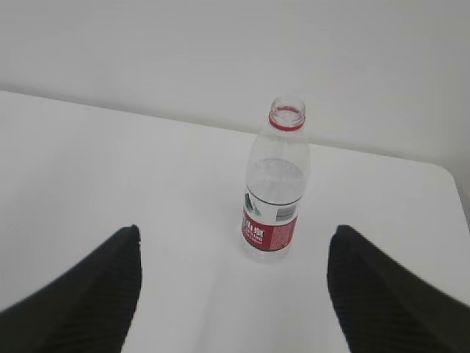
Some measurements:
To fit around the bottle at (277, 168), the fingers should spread 6.1 cm.
